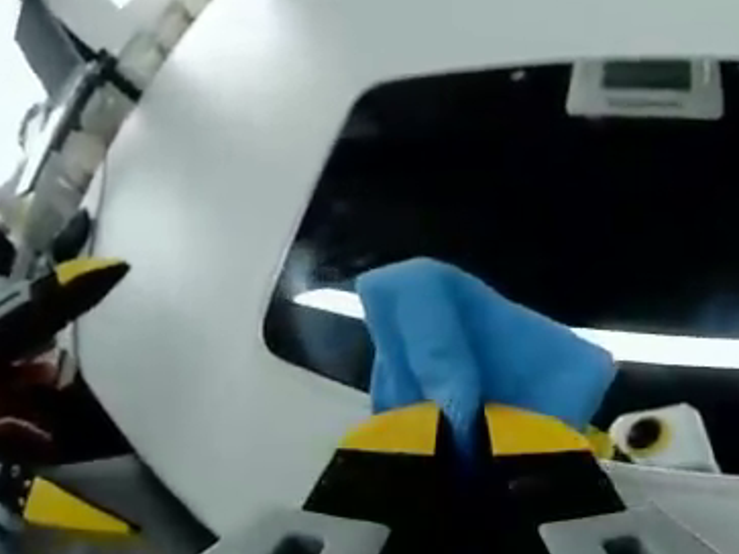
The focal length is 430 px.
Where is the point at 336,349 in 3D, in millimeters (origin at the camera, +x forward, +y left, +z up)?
(179, 14, -30)

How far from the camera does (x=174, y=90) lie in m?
0.51

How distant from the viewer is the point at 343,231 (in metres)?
0.20

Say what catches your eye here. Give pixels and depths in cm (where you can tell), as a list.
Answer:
- blue cloth (471, 341): 12.1 cm
- mirror (583, 216)

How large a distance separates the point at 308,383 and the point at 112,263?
0.15 m

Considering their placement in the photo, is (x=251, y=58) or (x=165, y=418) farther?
(x=251, y=58)

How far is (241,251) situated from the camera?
0.25 meters

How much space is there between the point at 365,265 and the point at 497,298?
7.5cm

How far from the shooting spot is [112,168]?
1.751ft

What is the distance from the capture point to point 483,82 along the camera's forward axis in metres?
0.19

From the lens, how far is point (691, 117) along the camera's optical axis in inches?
4.77

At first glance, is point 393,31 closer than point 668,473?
No

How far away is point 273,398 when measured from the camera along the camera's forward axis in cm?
19.6

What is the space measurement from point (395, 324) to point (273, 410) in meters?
0.09

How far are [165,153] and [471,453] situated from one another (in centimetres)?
42.7

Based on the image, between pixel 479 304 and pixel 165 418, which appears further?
pixel 165 418

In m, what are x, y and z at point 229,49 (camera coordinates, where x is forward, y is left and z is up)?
(0.445, 0.179, 0.261)

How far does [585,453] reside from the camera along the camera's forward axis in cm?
8.1
